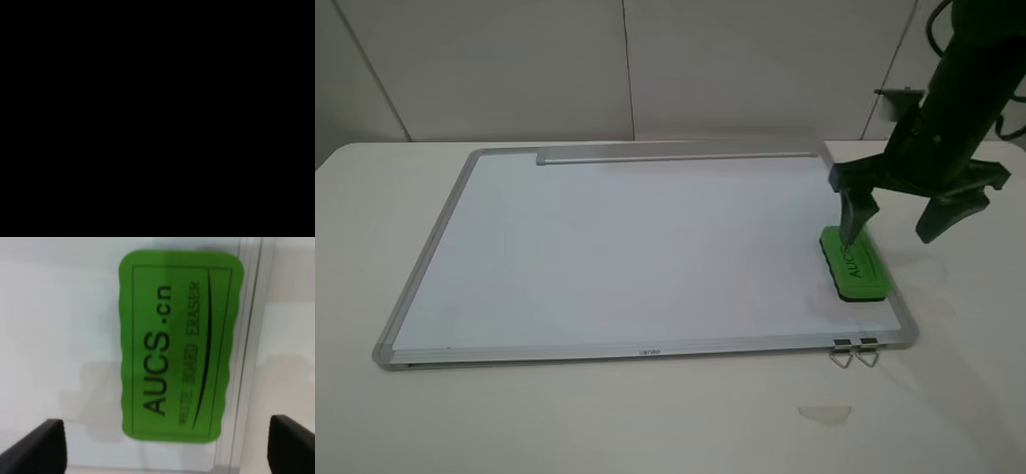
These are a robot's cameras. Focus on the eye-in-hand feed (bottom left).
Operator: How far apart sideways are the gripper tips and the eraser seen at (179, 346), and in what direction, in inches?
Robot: 0.4 inches to the right
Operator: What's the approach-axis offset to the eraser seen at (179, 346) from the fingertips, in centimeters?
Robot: 5.9 centimeters
